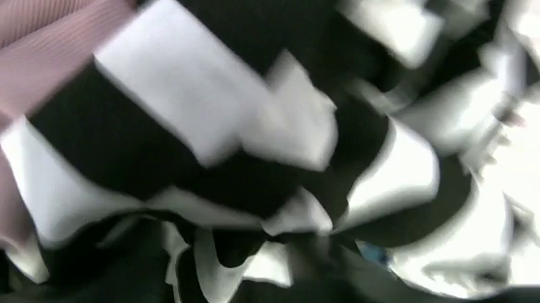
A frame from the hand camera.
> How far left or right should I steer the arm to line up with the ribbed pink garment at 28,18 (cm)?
Left: 6 cm.
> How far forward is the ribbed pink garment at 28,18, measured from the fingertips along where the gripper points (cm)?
Approx. 3 cm.
